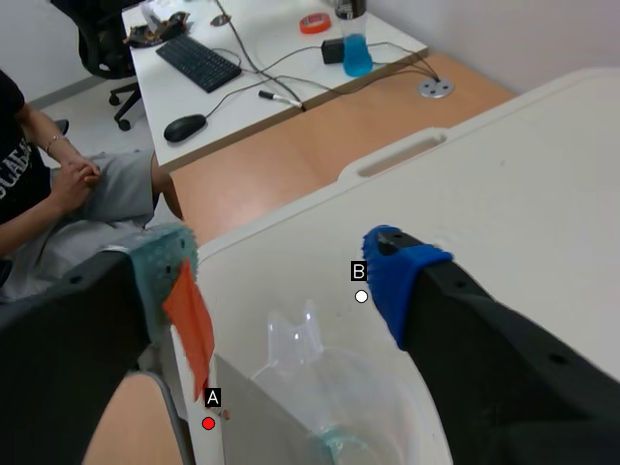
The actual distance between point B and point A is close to 0.148 m.
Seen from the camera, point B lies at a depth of 0.308 m.
